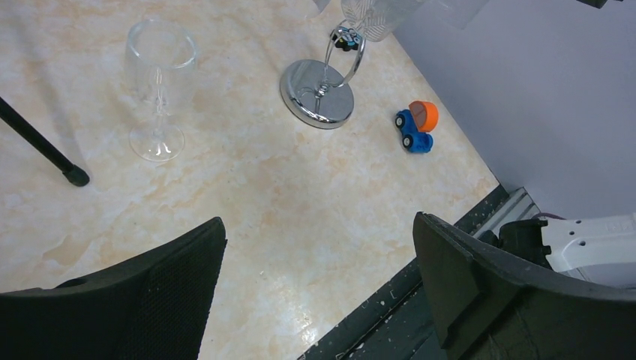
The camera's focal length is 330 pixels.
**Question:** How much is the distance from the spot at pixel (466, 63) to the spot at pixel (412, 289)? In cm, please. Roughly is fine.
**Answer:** ~57 cm

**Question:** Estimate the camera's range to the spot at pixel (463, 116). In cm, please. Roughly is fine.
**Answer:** ~84 cm

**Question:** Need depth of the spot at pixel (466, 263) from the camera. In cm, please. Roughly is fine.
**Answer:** ~10 cm

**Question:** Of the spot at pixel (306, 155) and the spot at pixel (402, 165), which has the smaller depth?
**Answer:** the spot at pixel (306, 155)

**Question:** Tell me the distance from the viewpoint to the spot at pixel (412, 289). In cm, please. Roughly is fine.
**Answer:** ~53 cm

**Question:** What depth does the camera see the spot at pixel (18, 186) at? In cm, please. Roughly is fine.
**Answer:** ~35 cm

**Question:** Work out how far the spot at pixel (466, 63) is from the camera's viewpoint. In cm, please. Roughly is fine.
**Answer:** ~79 cm

